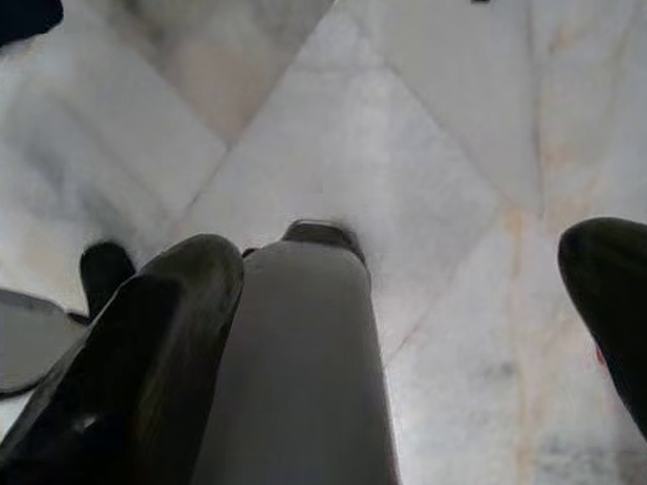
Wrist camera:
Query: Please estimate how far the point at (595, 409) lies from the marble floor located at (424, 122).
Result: ~39.5 cm.
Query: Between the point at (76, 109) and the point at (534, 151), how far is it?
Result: ~56.5 cm.
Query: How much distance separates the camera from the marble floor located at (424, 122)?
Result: ~59.1 cm.
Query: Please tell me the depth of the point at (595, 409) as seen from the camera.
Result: ~59.6 cm.
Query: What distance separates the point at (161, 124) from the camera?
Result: ~62.0 cm.
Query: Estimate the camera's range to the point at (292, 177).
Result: ~60.9 cm.
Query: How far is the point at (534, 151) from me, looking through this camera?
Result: ~58.2 cm.
